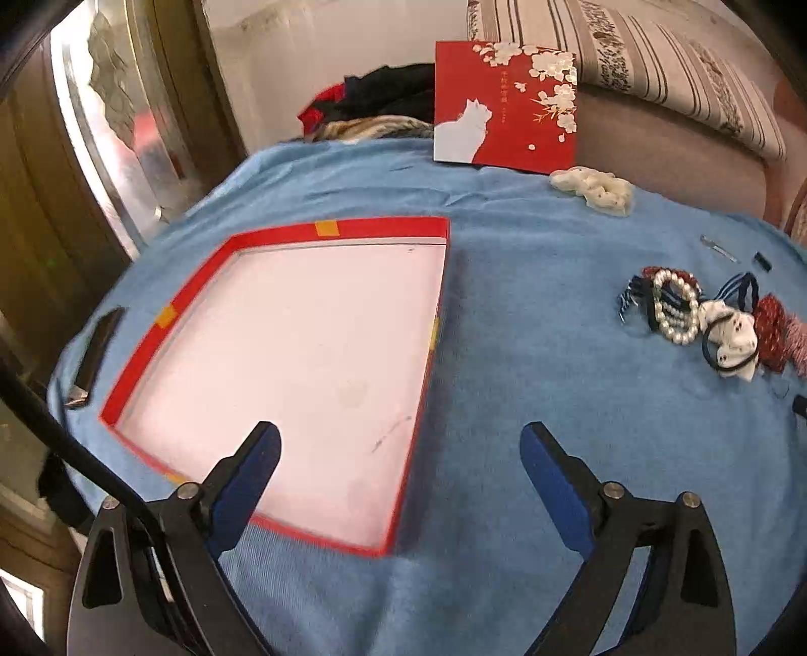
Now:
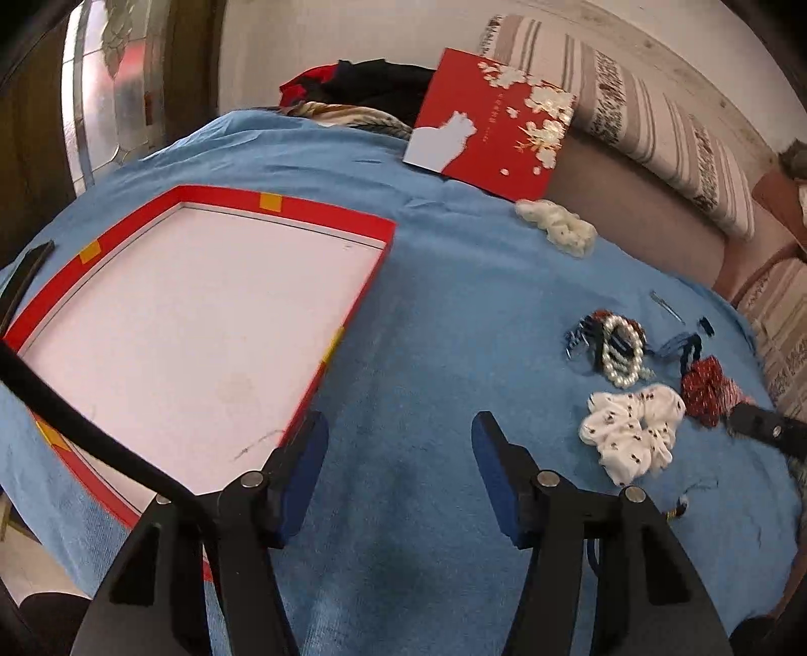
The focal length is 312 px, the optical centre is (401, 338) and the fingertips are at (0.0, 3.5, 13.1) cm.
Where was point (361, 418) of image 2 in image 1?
[463, 405]
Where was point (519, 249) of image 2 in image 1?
[562, 221]
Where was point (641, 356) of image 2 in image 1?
[697, 307]
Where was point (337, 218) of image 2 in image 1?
[393, 227]
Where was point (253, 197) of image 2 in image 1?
[309, 228]
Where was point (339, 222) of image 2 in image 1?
[396, 230]
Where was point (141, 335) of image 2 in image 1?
[241, 372]
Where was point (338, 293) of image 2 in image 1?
[417, 293]
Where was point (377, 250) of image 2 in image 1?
[441, 246]
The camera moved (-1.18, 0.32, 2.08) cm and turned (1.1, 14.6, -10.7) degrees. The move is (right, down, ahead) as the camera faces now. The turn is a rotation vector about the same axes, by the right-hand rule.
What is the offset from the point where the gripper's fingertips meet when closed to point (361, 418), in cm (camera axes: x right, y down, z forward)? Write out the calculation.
Same point in image 1: (463, 405)
Lens distortion: small
Without the rotation = (463, 405) rotated by (-1.1, -14.6, 10.7) degrees = (369, 413)
Shift in x = 369 − 361 = 8 px, too small to triangulate
Depth ≈ 16.2 cm
Right of the camera = (x − centre x) × depth ÷ focal length = (361 − 401) × 16.2 ÷ 312 = -2.1 cm
Down from the camera = (y − centre y) × depth ÷ focal length = (418 − 338) × 16.2 ÷ 312 = 4.2 cm
From the fingertips = (right, down, depth) − fingertips = (-2.1, 4.2, 16.2) − (0.0, 3.5, 13.1) = (-2.1, 0.7, 3.1) cm
Between the fingers? no
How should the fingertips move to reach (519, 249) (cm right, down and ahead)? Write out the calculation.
Same point in image 1: (562, 221)
Lens distortion: too large to triangulate
Depth ≈ 32.2 cm
Right of the camera ≈ 13.2 cm
Down from the camera ≈ -10.0 cm
From the fingertips = (right, down, depth) − fingertips = (13.2, -10.0, 32.2) − (0.0, 3.5, 13.1) = (13.2, -13.5, 19.1) cm
Between the fingers? no
